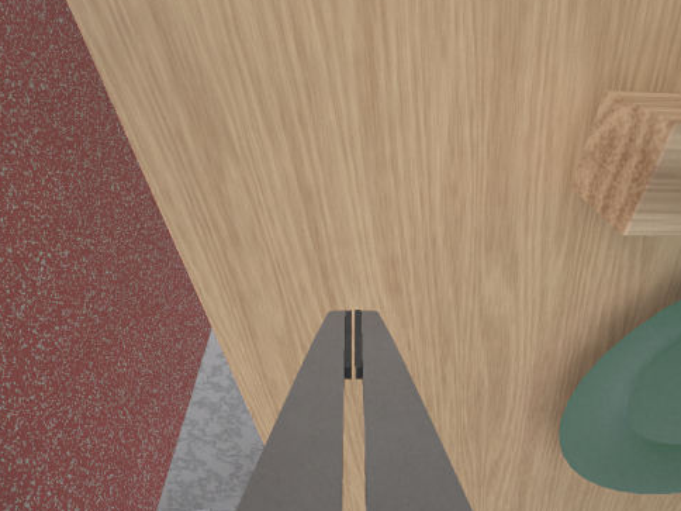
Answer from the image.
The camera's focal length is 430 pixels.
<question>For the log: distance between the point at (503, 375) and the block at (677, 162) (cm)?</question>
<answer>16.3</answer>
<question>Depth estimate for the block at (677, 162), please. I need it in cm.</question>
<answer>14.2</answer>
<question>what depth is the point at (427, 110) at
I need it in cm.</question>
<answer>17.2</answer>
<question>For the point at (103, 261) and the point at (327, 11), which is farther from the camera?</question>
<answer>point at (103, 261)</answer>
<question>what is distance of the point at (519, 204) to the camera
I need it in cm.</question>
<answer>19.8</answer>
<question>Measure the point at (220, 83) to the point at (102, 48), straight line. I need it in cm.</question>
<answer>4.2</answer>
